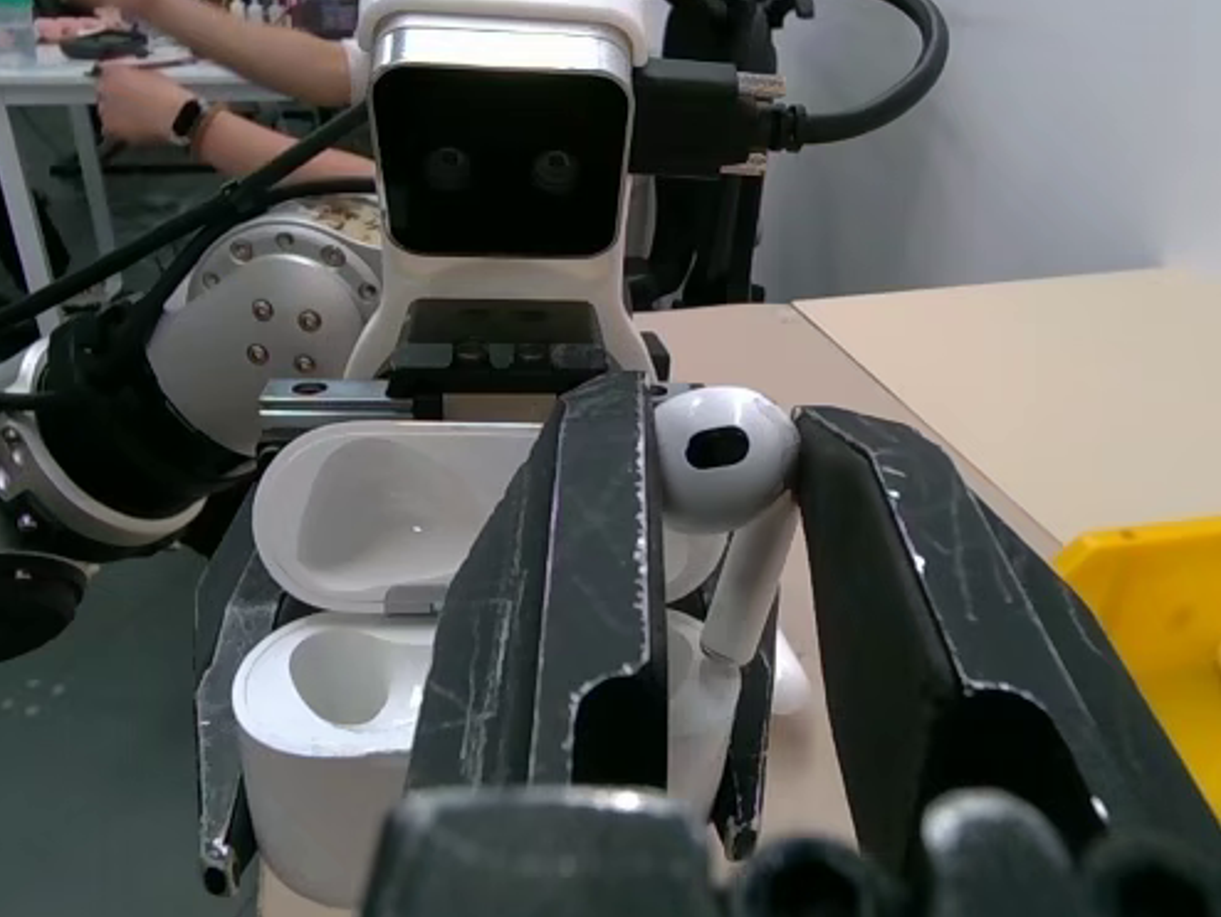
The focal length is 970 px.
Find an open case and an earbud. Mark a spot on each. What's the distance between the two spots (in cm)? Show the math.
Open case: pixel (381, 700), depth ~ 11.6 cm
Earbud: pixel (725, 456), depth ~ 9.6 cm
Offset in the image plane ~ 5.1 cm
Depth offset = 11.6 - 9.6 = 2.0 cm
Straight-line distance = sqrt(offset in the image plane**2 + depth offset**2) = sqrt(5.1**2 + 2.0**2) = 5.5 cm
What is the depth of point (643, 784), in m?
0.061
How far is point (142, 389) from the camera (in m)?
0.253
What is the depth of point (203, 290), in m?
0.240
